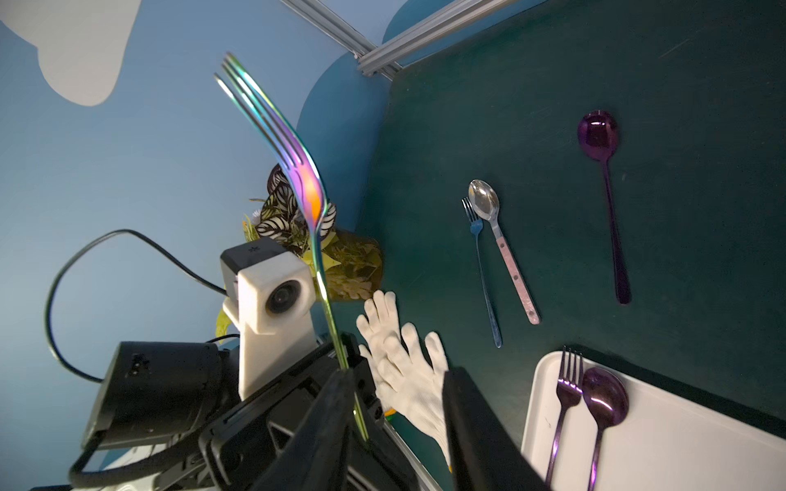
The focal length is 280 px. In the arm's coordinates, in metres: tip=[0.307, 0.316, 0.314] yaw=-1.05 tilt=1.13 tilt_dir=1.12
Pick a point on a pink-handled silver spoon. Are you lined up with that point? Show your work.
Pink-handled silver spoon: pixel (506, 255)
Where the gripper would land, going straight down: (631, 369)
Error right in the image ≈ -0.104 m
Error up in the image ≈ 0.134 m
Image right, in the arm's axes = (cos(yaw), sin(yaw)) = (cos(-1.05), sin(-1.05)) = (0.498, -0.867)
Image up, in the arm's axes = (-sin(yaw), cos(yaw)) = (0.867, 0.498)
Move = error right × image right + error up × image up = -0.104 × (0.498, -0.867) + 0.134 × (0.867, 0.498) = (0.064, 0.157) m
Target = tip + move = (0.307, 0.316) + (0.064, 0.157) = (0.371, 0.473) m
Distance to move = √(0.064² + 0.157²) = 0.170 m
Lined up (within 0.02 m)? 0.170 ≥ 0.02, so no
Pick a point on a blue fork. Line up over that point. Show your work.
Blue fork: pixel (482, 272)
Where the gripper would land, going straight down: (631, 369)
Error right in the image ≈ -0.150 m
Error up in the image ≈ 0.121 m
Image right, in the arm's axes = (cos(yaw), sin(yaw)) = (cos(-1.05), sin(-1.05)) = (0.498, -0.867)
Image up, in the arm's axes = (-sin(yaw), cos(yaw)) = (0.867, 0.498)
Move = error right × image right + error up × image up = -0.150 × (0.498, -0.867) + 0.121 × (0.867, 0.498) = (0.030, 0.190) m
Target = tip + move = (0.307, 0.316) + (0.030, 0.190) = (0.337, 0.506) m
Distance to move = √(0.030² + 0.190²) = 0.192 m
Lined up before the move (within 0.02 m)? 0.192 ≥ 0.02, so no
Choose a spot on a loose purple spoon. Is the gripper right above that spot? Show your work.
Loose purple spoon: pixel (612, 229)
Where the gripper would land, going straight down: (631, 369)
Error right in the image ≈ 0.018 m (as if seen from straight overhead; perspective puts the point's pixel left of the landing spot)
Error up in the image ≈ 0.134 m
Image right, in the arm's axes = (cos(yaw), sin(yaw)) = (cos(-1.05), sin(-1.05)) = (0.498, -0.867)
Image up, in the arm's axes = (-sin(yaw), cos(yaw)) = (0.867, 0.498)
Move = error right × image right + error up × image up = 0.018 × (0.498, -0.867) + 0.134 × (0.867, 0.498) = (0.125, 0.051) m
Target = tip + move = (0.307, 0.316) + (0.125, 0.051) = (0.432, 0.367) m
Distance to move = √(0.125² + 0.051²) = 0.135 m
Lined up (within 0.02 m)? 0.135 ≥ 0.02, so no
